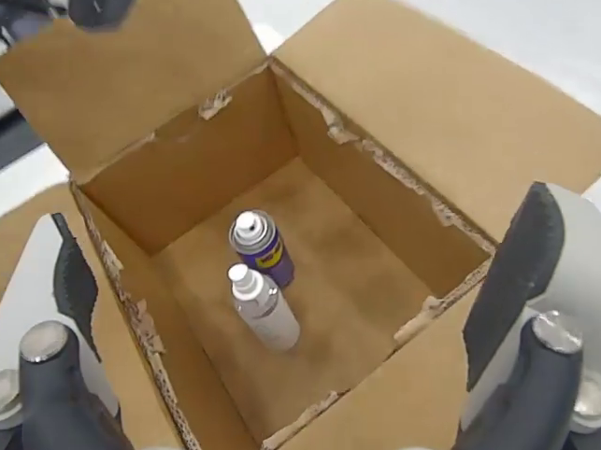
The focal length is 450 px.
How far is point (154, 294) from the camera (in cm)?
42.2
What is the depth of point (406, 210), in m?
0.37
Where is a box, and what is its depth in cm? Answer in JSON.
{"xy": [391, 146], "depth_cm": 35.0}
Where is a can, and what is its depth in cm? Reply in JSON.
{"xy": [253, 234], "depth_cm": 40.0}
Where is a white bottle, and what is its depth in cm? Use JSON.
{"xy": [262, 306], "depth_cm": 36.1}
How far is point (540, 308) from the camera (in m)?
0.08
